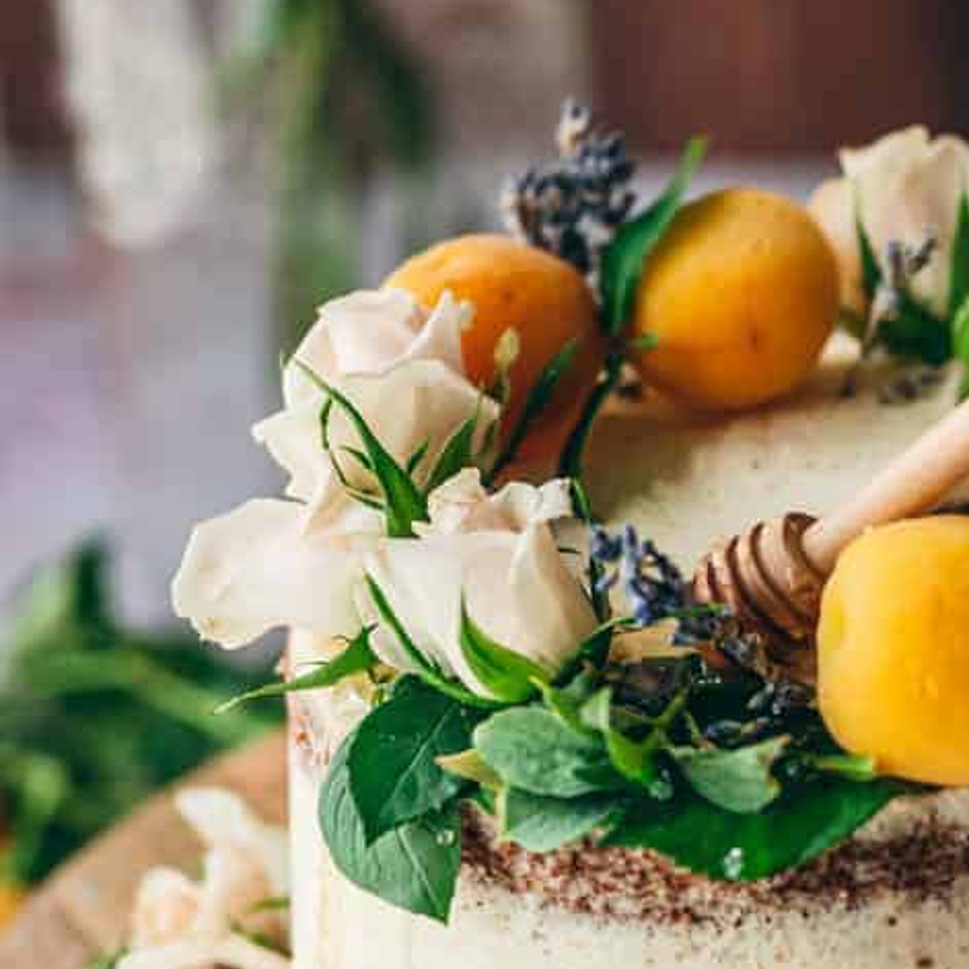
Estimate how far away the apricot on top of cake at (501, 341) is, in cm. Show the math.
Edge pixels: (418, 255), (553, 469)
Real span ≈ 4.4 cm
Span in the image = √((553 - 418)² + (469 - 255)²) = 253 px
Focal length ≈ 4190 px
Depth = focal length × real span / span in the image = 4190 × 4.4 / 253 = 72.9 cm
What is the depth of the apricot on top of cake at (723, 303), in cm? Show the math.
Edge pixels: (735, 189), (735, 415)
Real span ≈ 4.0 cm
Span in the image = 415 - 189 = 226 px
Depth = focal length × real span / span in the image = 4190 × 4.0 / 226 = 74.2 cm
